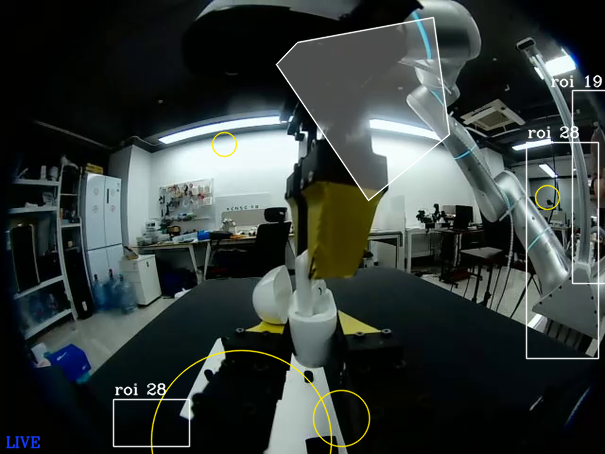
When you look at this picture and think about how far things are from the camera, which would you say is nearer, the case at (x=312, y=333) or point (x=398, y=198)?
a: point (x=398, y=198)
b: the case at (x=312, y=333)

b

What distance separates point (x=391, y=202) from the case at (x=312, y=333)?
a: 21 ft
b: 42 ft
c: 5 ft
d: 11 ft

d

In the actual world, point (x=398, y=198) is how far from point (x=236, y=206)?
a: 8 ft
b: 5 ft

a

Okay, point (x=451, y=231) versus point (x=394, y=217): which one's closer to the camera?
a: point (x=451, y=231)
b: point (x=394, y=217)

a

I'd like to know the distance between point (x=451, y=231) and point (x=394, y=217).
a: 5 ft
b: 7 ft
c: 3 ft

c

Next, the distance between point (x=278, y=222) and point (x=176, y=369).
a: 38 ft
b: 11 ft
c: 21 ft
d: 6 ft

d

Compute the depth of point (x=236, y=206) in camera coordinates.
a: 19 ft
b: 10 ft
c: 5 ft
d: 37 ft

b

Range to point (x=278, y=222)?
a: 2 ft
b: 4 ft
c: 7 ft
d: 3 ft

c

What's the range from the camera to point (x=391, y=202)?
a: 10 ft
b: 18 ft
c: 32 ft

a

